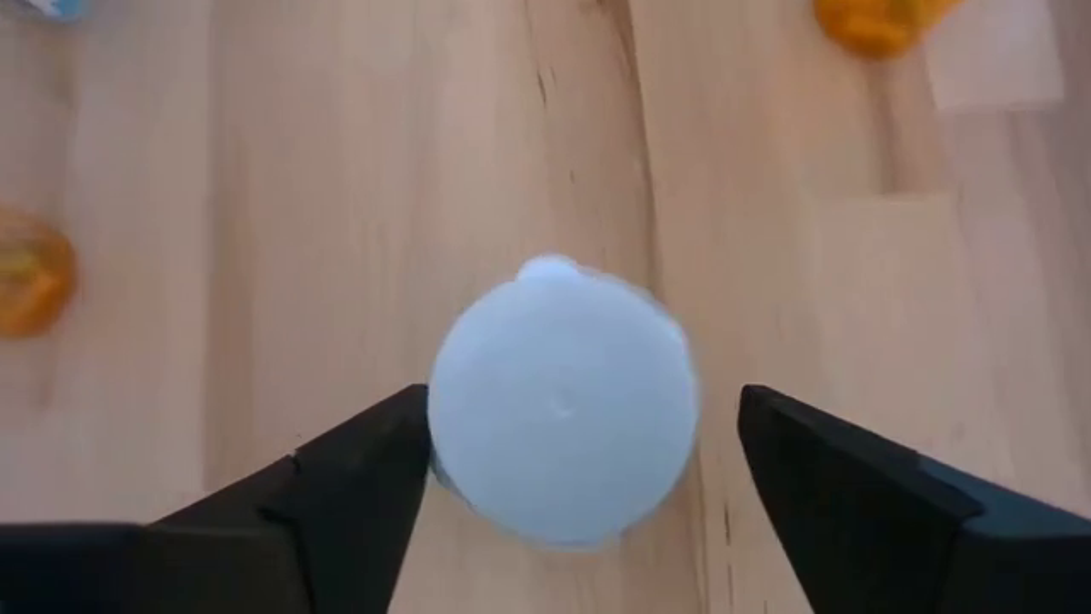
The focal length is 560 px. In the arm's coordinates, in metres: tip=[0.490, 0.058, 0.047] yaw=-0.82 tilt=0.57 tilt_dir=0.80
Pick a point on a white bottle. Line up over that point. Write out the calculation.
White bottle: at (563, 401)
Going straight down, the gripper lands at: (595, 402)
Offset right in the image ≈ -0.006 m
Offset up in the image ≈ -0.001 m
Image right, in the arm's axes = (cos(yaw), sin(yaw)) = (cos(-0.82), sin(-0.82)) = (0.682, -0.731)
Image up, in the arm's axes = (-sin(yaw), cos(yaw)) = (0.731, 0.682)
Move = offset right × image right + offset up × image up = -0.006 × (0.682, -0.731) + (-0.001) × (0.731, 0.682) = (-0.005, 0.004) m
Target = tip + move = (0.490, 0.058) + (-0.005, 0.004) = (0.485, 0.062) m
Distance to move = √((-0.005)² + 0.004²) = 0.006 m
Lined up before moving (within 0.02 m)? 0.006 < 0.02, so yes
